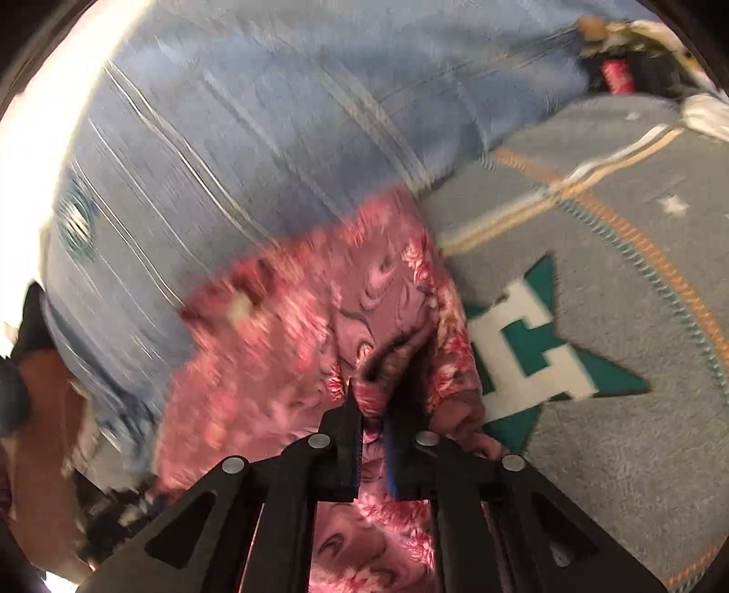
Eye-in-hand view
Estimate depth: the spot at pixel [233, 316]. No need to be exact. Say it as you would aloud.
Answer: Two hundred sixty millimetres
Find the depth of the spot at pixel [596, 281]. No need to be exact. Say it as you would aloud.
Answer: Ninety-seven millimetres
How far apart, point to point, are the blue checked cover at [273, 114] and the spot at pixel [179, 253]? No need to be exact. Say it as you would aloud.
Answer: One hundred seventy-four millimetres
